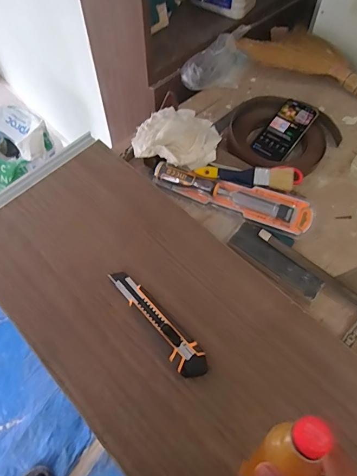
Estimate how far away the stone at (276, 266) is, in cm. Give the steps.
Opposite edges: (237, 231), (319, 291)
True span parallel to the image plane ≈ 18.2 cm
Span in pixels = √((319 − 237)² + (291 − 231)²) = 102 px
Focal length ≈ 380 px
Depth = focal length × true span ÷ span in pixels = 380 × 18.2 ÷ 102 = 67.8 cm
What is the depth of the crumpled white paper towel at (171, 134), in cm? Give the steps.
Opposite edges: (132, 139), (220, 139)
True span parallel to the image plane ≈ 18.7 cm
Span in pixels = 220 − 132 = 88 px
Depth = focal length × true span ÷ span in pixels = 380 × 18.7 ÷ 88 = 80.8 cm
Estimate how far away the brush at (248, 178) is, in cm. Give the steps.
Opposite edges: (194, 169), (301, 181)
True span parallel to the image plane ≈ 20.9 cm
Span in pixels = √((301 − 194)² + (181 − 169)²) = 108 px
Depth = focal length × true span ÷ span in pixels = 380 × 20.9 ÷ 108 = 73.5 cm
